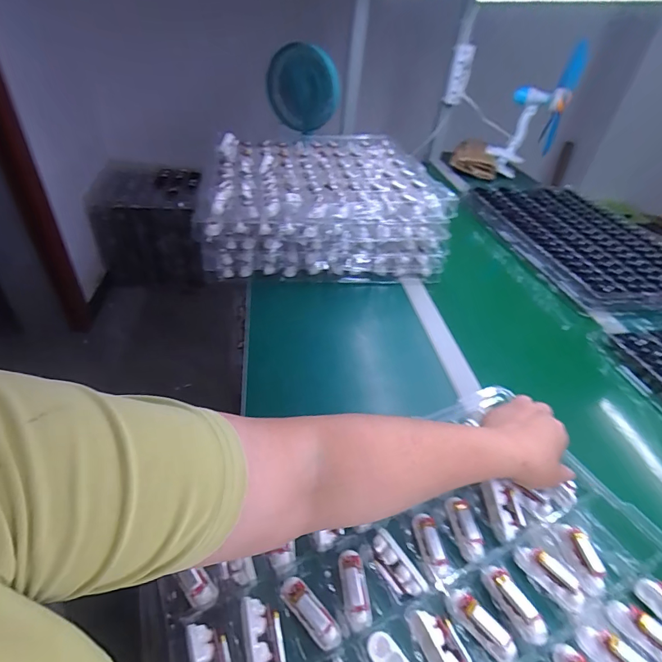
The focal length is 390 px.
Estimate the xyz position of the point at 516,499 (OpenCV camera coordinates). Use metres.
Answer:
(0.200, 0.182, 0.422)

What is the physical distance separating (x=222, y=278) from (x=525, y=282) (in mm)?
639

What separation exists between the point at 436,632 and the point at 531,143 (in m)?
1.34

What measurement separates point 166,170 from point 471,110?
122.3cm

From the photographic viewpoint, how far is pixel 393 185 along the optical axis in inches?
30.12

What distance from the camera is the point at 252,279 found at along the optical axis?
74.3 cm

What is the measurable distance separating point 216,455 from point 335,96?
115.5cm

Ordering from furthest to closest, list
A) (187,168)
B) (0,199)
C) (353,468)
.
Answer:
(187,168) > (0,199) > (353,468)

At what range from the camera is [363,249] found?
0.73 metres

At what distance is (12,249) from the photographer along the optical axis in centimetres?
125.5

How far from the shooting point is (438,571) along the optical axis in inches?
14.20

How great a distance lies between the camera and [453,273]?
3.681ft

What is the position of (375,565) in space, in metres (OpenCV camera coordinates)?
(0.041, 0.216, 0.360)

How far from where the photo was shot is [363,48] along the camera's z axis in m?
1.17

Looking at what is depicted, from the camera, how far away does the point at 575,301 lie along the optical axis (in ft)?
2.42

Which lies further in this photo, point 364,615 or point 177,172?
point 177,172

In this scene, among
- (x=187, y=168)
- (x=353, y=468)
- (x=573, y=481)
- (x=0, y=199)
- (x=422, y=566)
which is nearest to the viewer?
(x=353, y=468)

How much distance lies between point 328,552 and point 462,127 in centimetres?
129.4

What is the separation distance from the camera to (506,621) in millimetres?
336

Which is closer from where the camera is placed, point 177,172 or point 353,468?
point 353,468

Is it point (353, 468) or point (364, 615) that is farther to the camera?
point (364, 615)

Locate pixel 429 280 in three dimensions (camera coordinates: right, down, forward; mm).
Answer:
(195, -100, 772)

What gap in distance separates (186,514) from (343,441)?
0.399 feet
